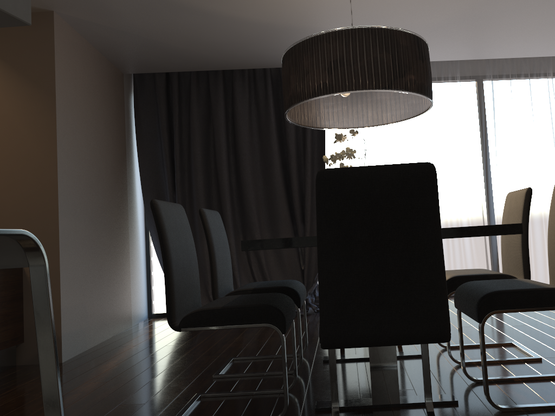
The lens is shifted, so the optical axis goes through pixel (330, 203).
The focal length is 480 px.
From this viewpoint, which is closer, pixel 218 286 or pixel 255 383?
pixel 255 383

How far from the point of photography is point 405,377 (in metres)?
2.47

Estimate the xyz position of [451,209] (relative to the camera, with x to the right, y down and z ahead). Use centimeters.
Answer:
(137, 7, 537)

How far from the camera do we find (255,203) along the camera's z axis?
5.00m

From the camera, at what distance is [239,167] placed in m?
5.01

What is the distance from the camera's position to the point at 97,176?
4.02 m

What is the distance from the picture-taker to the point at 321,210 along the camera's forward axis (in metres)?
1.48

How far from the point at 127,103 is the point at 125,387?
314 centimetres

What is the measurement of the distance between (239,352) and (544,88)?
177 inches

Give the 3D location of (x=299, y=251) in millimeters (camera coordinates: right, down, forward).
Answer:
(-325, 524, 5166)

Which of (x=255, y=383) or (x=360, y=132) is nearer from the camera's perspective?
(x=255, y=383)

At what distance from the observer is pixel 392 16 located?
3873 mm

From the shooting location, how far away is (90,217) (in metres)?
3.84

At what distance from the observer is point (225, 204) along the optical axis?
16.0 ft

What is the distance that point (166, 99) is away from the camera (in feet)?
16.5

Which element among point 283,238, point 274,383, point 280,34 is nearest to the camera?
point 283,238

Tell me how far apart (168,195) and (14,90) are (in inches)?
70.6

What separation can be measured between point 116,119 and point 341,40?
3.11 meters

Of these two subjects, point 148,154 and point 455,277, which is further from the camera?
point 148,154

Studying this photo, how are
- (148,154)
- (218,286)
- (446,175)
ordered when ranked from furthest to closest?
(446,175) > (148,154) > (218,286)

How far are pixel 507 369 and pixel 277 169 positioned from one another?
3185 mm

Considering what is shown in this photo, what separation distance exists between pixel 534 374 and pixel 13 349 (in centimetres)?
329

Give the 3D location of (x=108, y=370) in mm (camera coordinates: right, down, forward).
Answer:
(-1387, 1050, 2987)
